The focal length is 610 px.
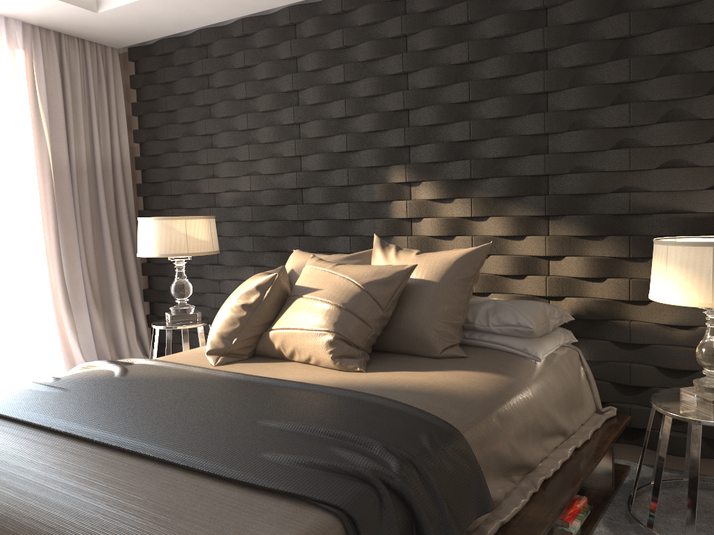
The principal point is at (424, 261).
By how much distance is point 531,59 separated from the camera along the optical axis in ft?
9.82

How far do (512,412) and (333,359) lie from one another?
71 cm

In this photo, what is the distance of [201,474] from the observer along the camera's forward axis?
153 cm

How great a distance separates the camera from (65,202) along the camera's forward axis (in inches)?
163

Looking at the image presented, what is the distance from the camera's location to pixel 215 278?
13.9ft

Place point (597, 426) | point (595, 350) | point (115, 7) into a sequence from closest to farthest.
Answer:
point (597, 426)
point (595, 350)
point (115, 7)

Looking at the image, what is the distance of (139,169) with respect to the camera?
458 cm

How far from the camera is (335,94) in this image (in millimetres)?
3613

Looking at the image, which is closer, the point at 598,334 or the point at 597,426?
the point at 597,426

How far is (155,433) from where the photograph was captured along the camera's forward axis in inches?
68.1

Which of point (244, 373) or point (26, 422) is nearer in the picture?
point (26, 422)

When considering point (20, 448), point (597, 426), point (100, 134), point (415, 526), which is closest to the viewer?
point (415, 526)

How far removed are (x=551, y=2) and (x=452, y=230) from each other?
1210 mm

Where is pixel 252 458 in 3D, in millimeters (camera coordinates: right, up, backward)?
(-438, -499, -1556)

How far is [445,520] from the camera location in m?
1.58

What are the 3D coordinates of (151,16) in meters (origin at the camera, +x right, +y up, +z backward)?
(-1.72, 1.54, -3.86)

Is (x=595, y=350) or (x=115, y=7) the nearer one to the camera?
(x=595, y=350)

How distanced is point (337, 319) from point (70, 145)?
293 cm

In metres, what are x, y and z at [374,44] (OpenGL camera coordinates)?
(-0.28, 1.21, -3.41)

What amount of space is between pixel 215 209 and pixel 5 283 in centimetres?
135

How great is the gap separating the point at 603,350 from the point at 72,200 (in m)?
3.59

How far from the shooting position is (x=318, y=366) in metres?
2.46

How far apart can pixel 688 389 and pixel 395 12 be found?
2.42 meters
